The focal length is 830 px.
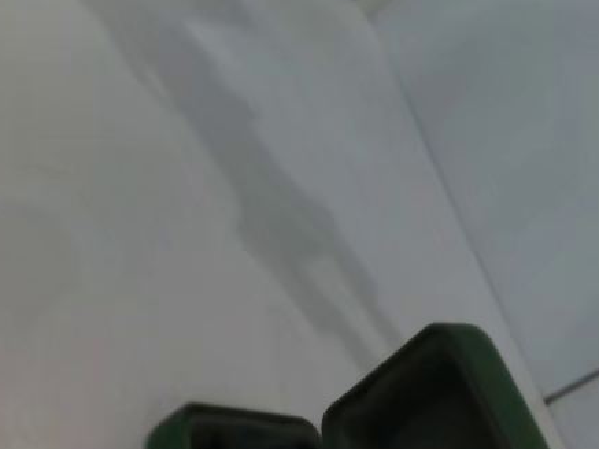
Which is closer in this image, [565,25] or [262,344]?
[262,344]

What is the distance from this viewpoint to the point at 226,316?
0.960 feet

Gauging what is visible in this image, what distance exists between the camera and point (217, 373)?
27.0 cm

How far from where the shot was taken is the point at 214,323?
0.933 feet

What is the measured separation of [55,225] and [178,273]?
0.167 feet

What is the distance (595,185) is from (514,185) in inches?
2.04

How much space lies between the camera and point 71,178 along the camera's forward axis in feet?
0.878

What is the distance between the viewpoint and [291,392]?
29.5 centimetres

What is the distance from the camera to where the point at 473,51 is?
59.0cm

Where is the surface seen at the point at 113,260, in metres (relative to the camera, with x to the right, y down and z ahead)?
(-0.059, 0.012, 0.262)

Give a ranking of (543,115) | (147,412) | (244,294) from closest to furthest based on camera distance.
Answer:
1. (147,412)
2. (244,294)
3. (543,115)

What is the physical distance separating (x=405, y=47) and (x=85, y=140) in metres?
0.385

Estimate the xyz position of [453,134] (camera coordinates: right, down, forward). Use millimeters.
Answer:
(106, -62, 581)

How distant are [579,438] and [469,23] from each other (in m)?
0.290

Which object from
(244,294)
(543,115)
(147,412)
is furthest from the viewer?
(543,115)

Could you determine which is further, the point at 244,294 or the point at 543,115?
the point at 543,115

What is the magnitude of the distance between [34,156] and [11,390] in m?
0.084

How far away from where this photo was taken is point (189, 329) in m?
0.274

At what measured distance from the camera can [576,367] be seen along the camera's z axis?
0.497 m

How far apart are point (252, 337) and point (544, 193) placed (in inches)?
11.33

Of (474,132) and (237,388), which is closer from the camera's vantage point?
(237,388)

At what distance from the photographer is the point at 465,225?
0.552m

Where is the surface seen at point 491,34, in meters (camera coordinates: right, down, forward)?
(0.132, -0.131, 0.585)
